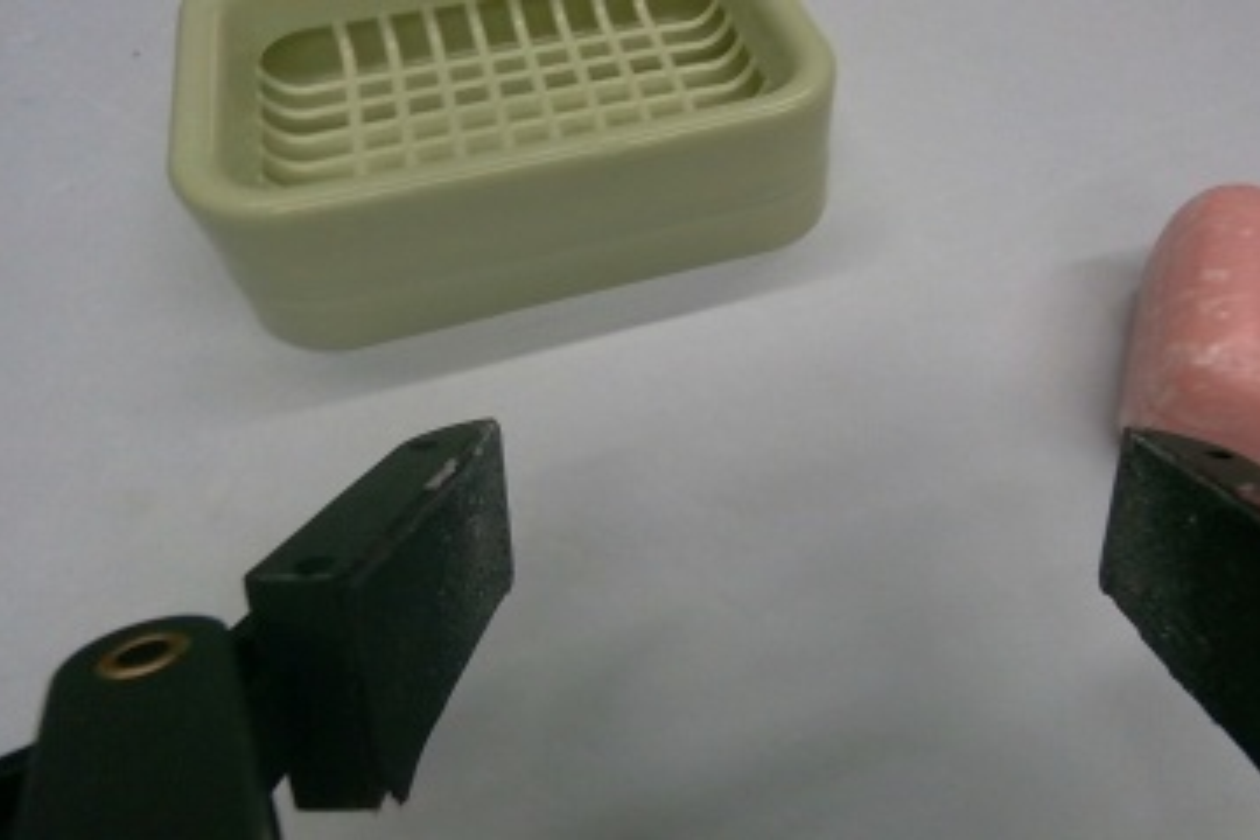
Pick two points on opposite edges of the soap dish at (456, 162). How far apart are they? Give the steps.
Physical span ~ 11.7 cm
Edges: (173, 173), (824, 173)
Span in the image = 824 - 173 = 651 px
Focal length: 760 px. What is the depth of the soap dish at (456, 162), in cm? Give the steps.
Distance = focal length * physical span / span in the image = 760 * 11.7 / 651 = 13.7 cm
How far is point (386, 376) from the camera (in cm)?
14.4
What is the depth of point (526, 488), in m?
0.133
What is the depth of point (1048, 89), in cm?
19.7
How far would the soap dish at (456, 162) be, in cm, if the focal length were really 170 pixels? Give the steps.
Distance = focal length * physical span / span in the image = 170 * 11.7 / 651 = 3.1 cm
